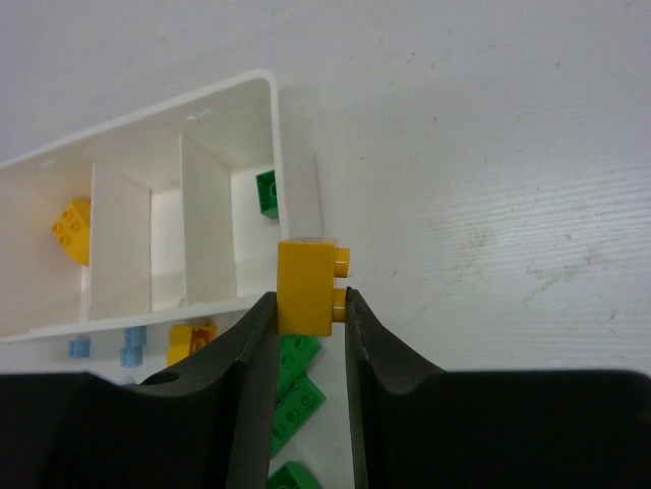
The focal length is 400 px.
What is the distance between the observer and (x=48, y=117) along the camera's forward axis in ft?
1.485

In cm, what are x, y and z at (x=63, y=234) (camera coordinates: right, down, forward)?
(-23.1, -1.1, 34.8)

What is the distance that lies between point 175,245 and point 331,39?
0.222 meters

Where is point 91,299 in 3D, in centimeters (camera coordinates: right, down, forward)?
(-17.3, 3.8, 29.2)

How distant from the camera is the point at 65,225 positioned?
1.162ft

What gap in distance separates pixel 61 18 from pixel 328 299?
0.547 metres

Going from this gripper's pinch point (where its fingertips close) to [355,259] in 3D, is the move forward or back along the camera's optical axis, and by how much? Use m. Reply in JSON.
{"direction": "forward", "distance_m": 0.149}

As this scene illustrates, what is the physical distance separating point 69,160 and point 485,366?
1.120ft

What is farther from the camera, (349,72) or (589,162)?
(349,72)

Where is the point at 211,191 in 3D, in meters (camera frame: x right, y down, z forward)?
(-0.090, -0.044, 0.311)

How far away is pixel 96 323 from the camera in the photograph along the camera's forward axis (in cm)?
25.1

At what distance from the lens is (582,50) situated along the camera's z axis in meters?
0.269

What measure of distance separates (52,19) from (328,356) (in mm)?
522

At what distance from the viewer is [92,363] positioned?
14.54 inches

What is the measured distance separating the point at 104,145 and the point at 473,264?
27.9 cm

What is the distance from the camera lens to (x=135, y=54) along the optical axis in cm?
42.0

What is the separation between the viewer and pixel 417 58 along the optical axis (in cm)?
30.9

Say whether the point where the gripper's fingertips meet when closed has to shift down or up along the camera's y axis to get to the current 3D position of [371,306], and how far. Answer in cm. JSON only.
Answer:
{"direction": "down", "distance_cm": 2.3}

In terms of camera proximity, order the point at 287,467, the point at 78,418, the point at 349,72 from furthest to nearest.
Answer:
1. the point at 349,72
2. the point at 287,467
3. the point at 78,418

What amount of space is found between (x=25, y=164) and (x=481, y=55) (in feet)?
1.186

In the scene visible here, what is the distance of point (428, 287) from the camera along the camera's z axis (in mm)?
277

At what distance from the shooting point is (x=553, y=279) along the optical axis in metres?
0.251

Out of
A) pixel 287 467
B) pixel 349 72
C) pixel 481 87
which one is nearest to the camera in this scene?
pixel 287 467

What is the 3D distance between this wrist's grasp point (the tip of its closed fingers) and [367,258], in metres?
0.151

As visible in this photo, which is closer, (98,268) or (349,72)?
(98,268)

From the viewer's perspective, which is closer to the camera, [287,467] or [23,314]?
[287,467]

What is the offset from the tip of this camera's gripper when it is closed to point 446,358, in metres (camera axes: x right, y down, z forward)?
(0.084, 0.054, 0.116)
